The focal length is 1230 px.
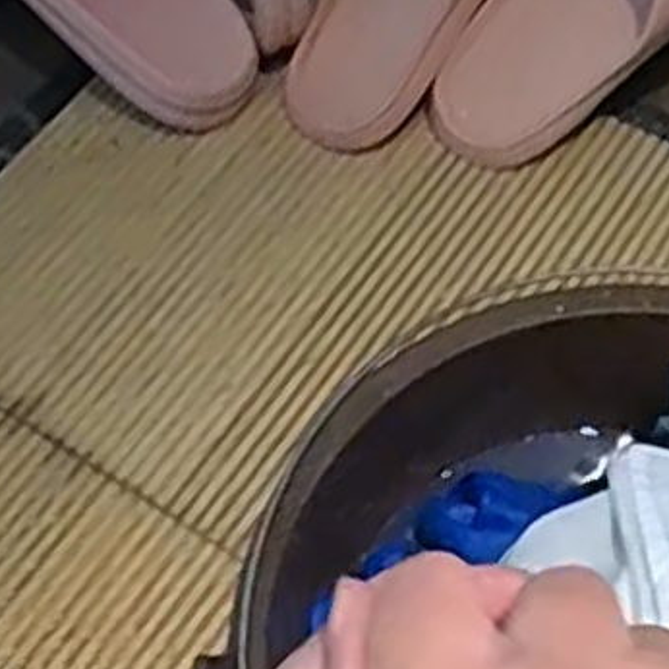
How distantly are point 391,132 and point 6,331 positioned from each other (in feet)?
0.807

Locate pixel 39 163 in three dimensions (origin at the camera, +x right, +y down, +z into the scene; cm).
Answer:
(-17.1, -10.0, 72.8)

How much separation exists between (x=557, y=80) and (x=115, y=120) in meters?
0.260

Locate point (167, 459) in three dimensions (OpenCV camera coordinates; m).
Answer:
(-0.085, 0.064, 0.632)

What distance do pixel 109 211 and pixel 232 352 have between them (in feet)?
0.390

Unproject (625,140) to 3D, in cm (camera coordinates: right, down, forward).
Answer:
(17.1, -11.4, 72.1)

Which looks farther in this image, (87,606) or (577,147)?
(577,147)

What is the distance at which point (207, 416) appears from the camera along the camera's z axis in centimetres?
64.3

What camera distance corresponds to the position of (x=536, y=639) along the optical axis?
204 mm

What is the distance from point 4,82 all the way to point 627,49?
1.219 feet

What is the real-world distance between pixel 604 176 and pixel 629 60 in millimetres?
70

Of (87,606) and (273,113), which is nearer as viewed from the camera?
(87,606)

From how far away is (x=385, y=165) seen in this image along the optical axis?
72.1 cm

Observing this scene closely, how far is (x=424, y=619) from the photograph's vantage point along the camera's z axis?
0.703ft

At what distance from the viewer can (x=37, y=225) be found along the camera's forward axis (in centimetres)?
70.4

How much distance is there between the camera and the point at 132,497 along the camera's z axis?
0.623m

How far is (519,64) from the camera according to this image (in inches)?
27.52

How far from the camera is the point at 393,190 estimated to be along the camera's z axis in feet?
2.337

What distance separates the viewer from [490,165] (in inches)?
27.81

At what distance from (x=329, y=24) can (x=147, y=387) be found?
0.241m
